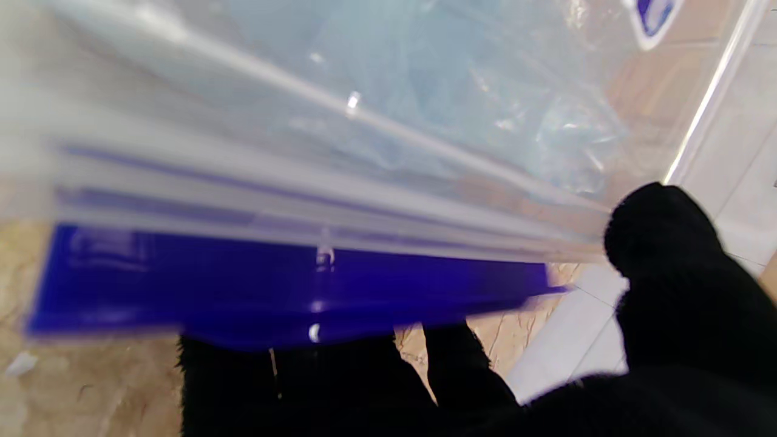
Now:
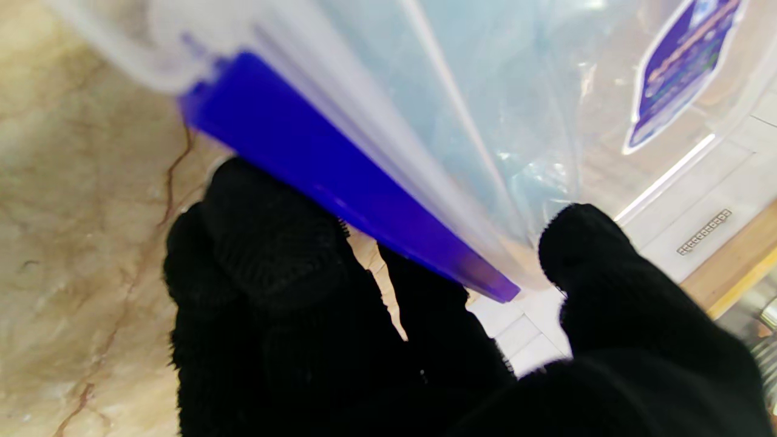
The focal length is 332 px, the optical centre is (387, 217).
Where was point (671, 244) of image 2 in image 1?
[764, 180]
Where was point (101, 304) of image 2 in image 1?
[160, 411]
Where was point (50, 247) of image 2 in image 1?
[97, 369]
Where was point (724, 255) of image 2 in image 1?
out of view
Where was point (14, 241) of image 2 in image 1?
[66, 371]
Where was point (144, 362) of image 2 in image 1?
out of view
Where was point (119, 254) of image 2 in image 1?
[161, 358]
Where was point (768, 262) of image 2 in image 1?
out of view
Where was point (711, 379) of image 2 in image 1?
on the gripper
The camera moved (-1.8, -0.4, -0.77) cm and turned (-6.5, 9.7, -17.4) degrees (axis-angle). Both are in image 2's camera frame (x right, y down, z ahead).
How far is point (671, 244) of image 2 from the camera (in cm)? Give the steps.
In image 1: (764, 180)
Lens distortion: too large to triangulate
Depth ≈ 38.7 cm
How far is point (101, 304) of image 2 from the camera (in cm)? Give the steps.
In image 1: (160, 411)
Lens distortion: small
Corrected for the turn = (160, 411) rotated by (6.5, -9.7, 17.4) degrees = (31, 298)
Parallax in x = 31 − 101 = -70 px
Pixels from centre = 31 − 387 = -356 px
Depth = (focal length × move right − pixels from centre × move ahead) / parallax = (332 × (-1.8) − (-356) × (-0.77)) / (-70) = (-597.6 − 274.12) / (-70) = -871.72 / (-70) = 12.5 cm
